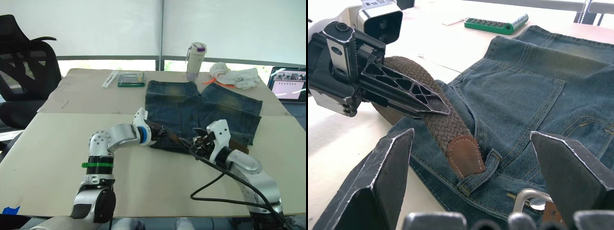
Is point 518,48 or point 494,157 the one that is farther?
point 518,48

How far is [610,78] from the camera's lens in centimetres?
26.4

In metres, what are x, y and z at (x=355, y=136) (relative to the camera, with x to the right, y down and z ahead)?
(-0.133, 0.028, 0.233)

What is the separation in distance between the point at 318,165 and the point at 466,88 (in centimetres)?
21.0

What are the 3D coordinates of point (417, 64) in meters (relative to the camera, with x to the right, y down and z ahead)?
(-0.042, -0.048, 0.182)

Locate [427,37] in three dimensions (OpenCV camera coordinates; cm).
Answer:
(-8.9, -19.9, 48.3)

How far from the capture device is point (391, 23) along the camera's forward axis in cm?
17.4

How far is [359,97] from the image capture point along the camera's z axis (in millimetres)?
145

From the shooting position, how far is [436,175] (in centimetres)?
17.3

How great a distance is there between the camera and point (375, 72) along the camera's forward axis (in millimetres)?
145

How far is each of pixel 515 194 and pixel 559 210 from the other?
7.8cm

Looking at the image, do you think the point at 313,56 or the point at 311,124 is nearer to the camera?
the point at 313,56

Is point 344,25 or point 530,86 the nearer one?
point 344,25

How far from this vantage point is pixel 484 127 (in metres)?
0.212

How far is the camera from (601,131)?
0.205 metres

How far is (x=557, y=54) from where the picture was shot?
322mm

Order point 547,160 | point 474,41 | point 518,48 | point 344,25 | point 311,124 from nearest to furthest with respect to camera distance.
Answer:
1. point 547,160
2. point 344,25
3. point 311,124
4. point 518,48
5. point 474,41

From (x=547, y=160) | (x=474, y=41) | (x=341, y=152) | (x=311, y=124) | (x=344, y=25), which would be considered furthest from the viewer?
(x=474, y=41)

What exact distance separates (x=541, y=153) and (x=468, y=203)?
0.283ft

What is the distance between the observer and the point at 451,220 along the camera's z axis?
5.1 centimetres

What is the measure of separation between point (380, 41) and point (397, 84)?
3.9 cm

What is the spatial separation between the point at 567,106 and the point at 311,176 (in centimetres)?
30.7

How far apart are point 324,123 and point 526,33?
0.444 meters
